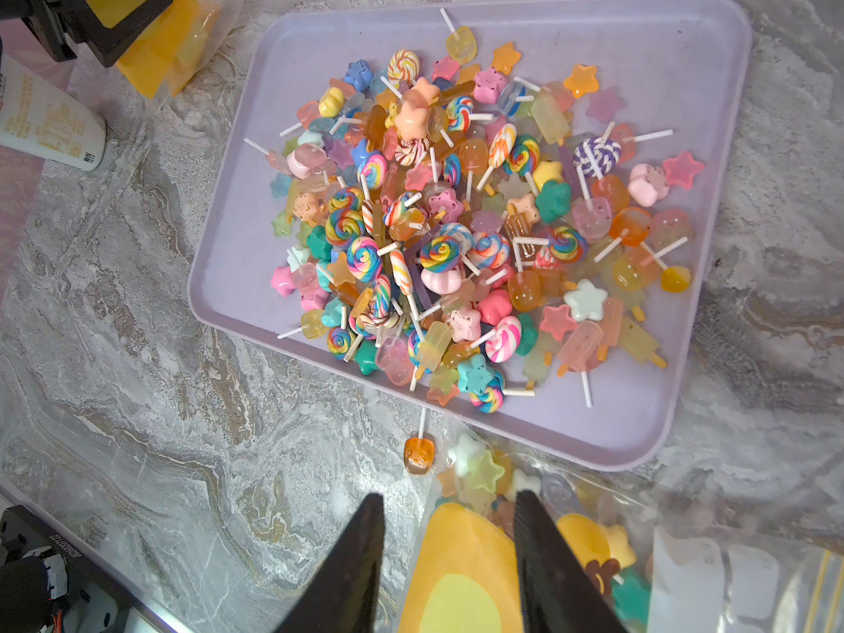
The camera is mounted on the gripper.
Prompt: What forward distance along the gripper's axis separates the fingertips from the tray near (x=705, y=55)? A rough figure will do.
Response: 8 inches

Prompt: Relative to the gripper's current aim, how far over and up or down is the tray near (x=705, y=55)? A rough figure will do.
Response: 6 inches right, 5 inches up

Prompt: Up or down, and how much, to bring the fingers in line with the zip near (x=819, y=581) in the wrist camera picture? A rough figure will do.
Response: 4 inches down

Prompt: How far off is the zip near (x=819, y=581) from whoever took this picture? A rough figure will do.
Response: 7 inches

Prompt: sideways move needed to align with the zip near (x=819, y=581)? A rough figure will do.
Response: 7 inches right

